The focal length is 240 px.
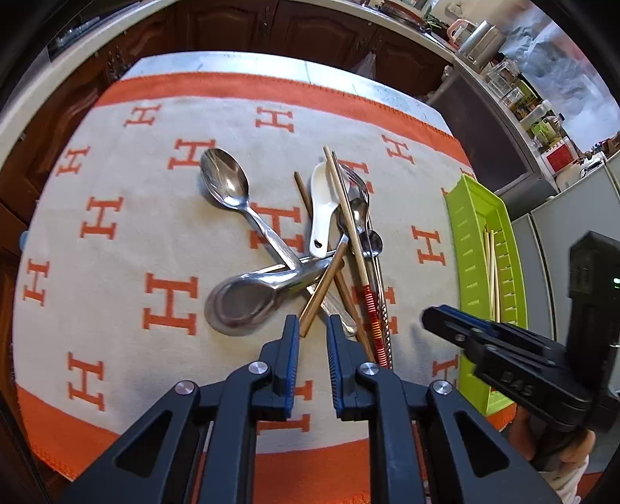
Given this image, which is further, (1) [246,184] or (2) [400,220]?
(2) [400,220]

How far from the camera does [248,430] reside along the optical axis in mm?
52

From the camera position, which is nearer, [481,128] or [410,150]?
[410,150]

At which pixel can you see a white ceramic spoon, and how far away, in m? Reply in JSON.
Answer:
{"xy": [323, 209], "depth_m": 0.208}

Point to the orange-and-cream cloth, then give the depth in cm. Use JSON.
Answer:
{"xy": [116, 240], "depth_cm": 15.7}

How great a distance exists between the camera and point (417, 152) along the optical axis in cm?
30.8

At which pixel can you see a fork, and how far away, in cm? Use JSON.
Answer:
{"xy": [361, 184], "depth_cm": 24.0}

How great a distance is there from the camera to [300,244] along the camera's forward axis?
0.674 ft

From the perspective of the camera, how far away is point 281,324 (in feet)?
0.589

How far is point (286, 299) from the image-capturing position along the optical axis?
0.187 meters

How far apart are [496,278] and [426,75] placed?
0.969 m

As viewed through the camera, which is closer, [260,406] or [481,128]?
[260,406]

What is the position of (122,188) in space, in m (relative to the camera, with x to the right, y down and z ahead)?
(-0.181, -0.072, 0.171)

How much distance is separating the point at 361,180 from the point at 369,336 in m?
0.161

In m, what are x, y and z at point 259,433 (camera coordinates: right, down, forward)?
(-0.038, 0.131, 0.146)

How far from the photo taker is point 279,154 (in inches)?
9.07

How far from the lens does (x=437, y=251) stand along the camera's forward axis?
0.253 m

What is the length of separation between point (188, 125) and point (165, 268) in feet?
0.553

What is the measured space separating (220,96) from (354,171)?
202 millimetres

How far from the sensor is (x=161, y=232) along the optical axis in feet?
0.568
